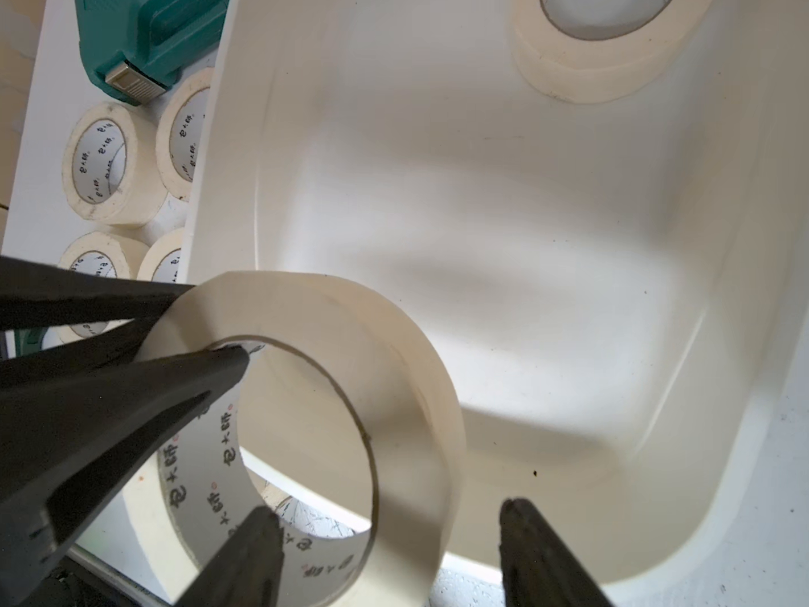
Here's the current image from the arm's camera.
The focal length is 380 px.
Operator: Turn this picture through a half turn: is the teal case at [149, 20] then on the right or left of it?
Robot: Right
Operator: Which vertical rule-of-thirds line is the roll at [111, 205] nearer to: left or right?
Robot: Left
